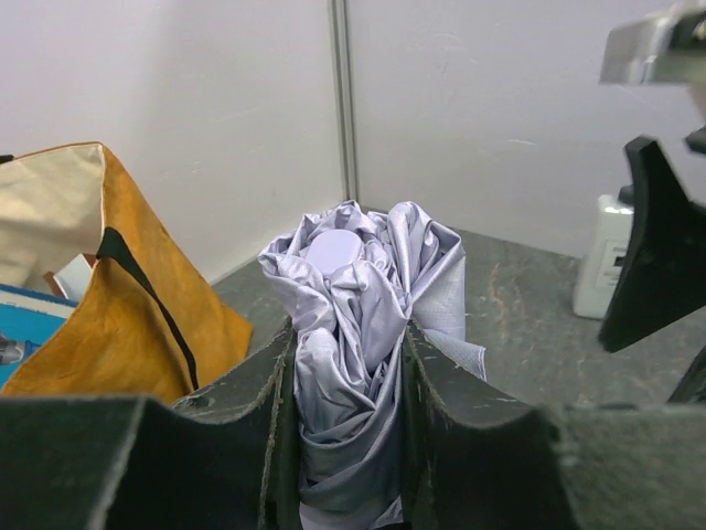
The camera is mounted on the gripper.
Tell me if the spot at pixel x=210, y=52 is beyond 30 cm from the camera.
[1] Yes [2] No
[1] Yes
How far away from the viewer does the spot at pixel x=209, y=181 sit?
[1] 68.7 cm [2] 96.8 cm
[1] 68.7 cm
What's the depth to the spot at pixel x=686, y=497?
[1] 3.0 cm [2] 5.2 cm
[1] 3.0 cm
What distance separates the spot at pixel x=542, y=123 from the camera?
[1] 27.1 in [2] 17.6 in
[1] 27.1 in
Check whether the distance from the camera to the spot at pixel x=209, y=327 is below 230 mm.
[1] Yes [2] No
[2] No
